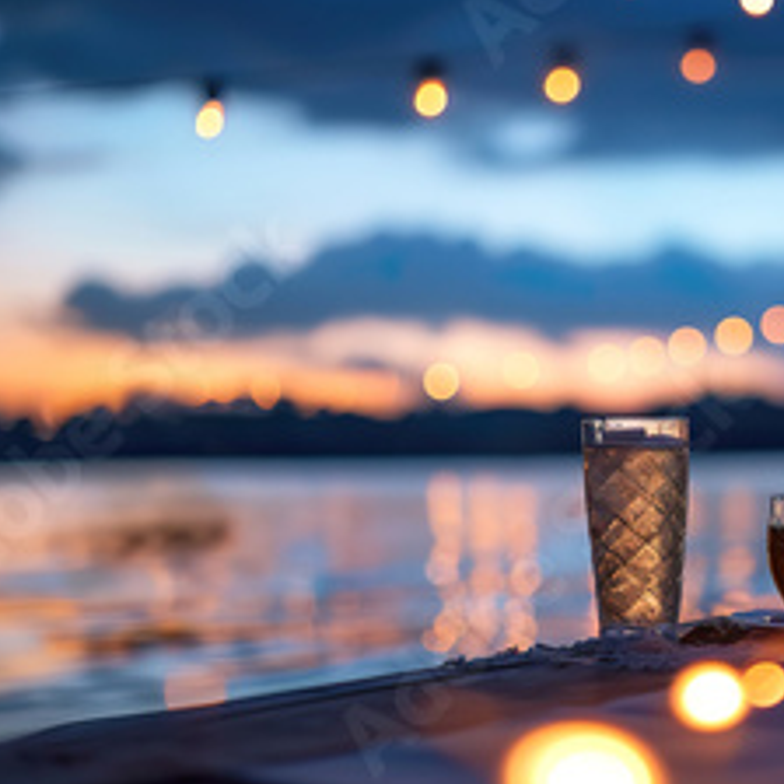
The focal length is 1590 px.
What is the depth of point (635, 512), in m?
1.82
